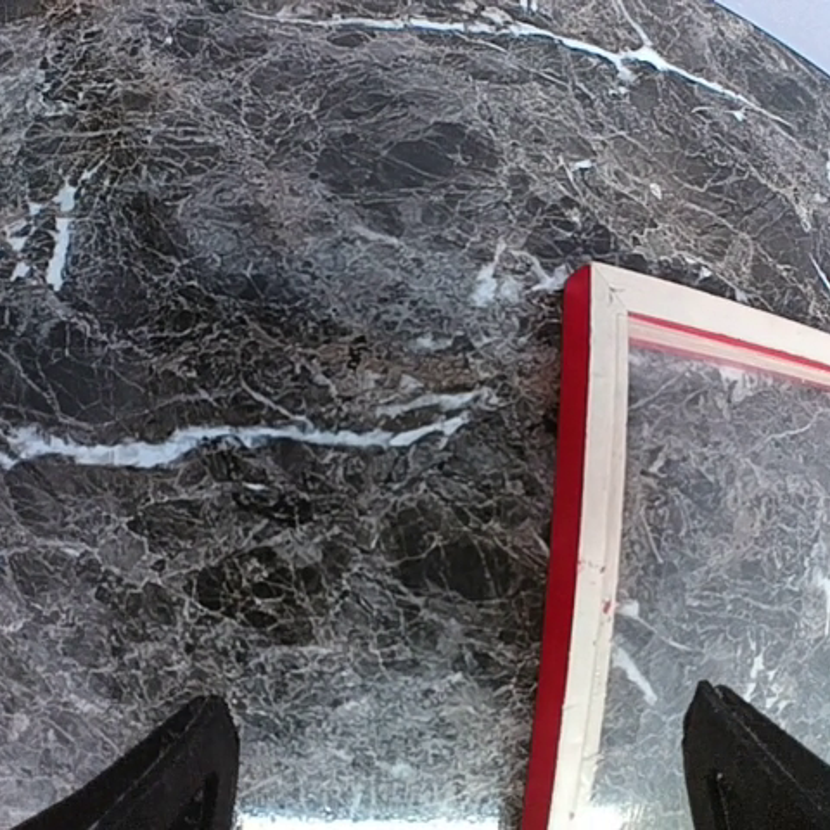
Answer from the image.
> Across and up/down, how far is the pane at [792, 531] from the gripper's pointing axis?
Right by 6.0 in, then down by 2.2 in
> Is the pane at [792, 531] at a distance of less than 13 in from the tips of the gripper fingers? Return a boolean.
True
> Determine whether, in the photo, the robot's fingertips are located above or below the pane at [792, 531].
Below
